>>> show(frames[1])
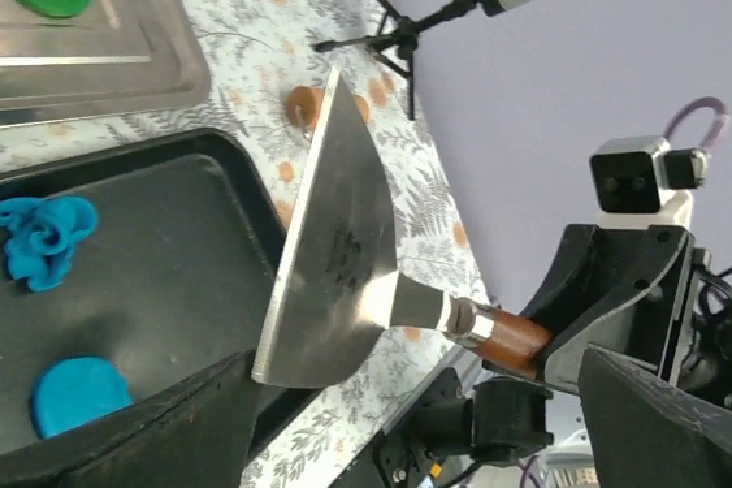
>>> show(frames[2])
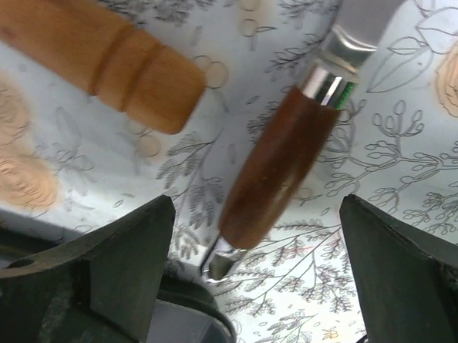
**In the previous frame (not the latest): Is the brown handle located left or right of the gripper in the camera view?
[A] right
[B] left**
[A] right

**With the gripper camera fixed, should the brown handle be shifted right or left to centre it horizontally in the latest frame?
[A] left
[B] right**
[B] right

